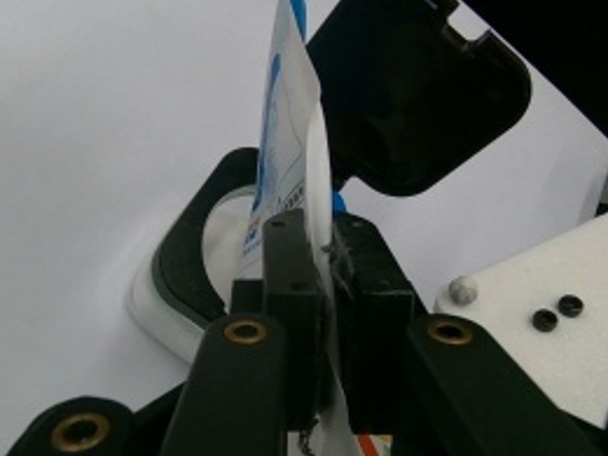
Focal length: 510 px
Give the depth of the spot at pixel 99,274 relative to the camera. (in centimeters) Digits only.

24.0

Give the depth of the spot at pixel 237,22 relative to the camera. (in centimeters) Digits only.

33.2

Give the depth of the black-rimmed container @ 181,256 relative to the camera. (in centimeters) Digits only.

17.9

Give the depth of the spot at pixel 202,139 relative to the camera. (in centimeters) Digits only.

29.1

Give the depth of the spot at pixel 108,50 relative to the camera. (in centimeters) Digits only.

28.1

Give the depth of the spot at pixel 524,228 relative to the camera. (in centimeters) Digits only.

39.9

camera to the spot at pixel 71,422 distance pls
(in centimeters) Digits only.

5.8

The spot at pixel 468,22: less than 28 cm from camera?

no

